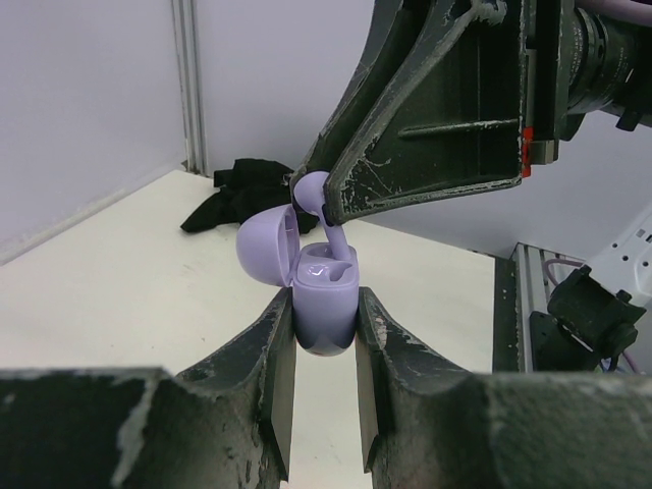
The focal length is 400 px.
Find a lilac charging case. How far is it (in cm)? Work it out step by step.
Pixel: (324, 280)
Opposite edges: (264, 211), (354, 331)
Size in pixels = sqrt((354 - 264)^2 + (331 - 211)^2) = 150 px
Physical size ≈ 4.6 cm
Depth = focal length * physical size / size in pixels = 400 * 4.6 / 150 = 12.3 cm
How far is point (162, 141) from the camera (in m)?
0.835
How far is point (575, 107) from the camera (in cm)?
20.0
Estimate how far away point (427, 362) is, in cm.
8.0
